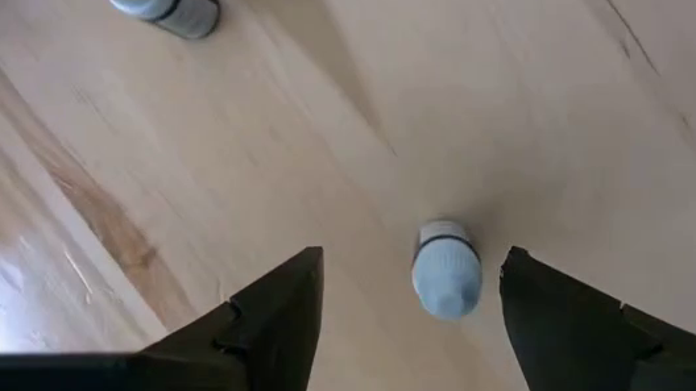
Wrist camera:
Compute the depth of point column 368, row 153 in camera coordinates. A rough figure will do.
Roughly 15cm
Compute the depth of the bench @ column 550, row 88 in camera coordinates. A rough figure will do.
Roughly 14cm
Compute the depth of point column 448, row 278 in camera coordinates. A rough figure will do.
Roughly 11cm
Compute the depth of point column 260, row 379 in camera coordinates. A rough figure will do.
Roughly 6cm
